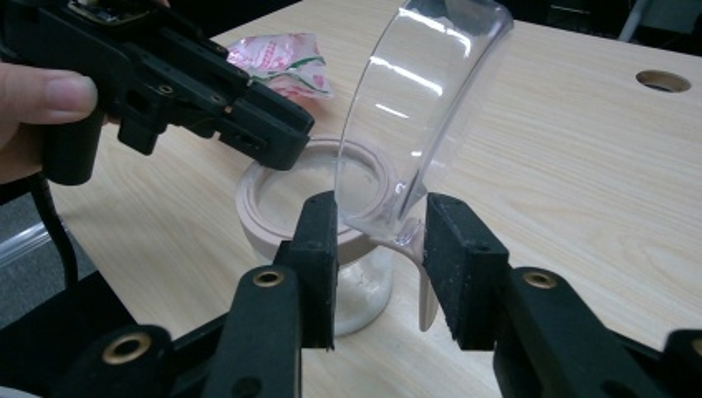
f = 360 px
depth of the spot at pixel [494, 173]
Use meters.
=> 0.306 m.
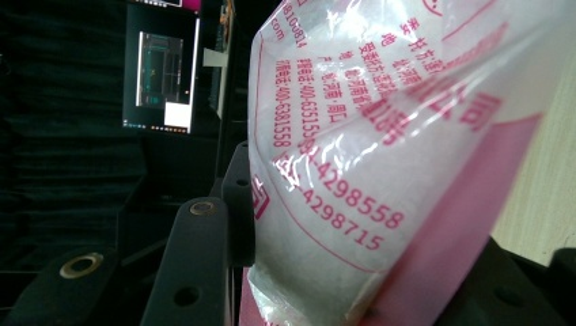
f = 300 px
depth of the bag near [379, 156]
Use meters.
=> 0.065 m.
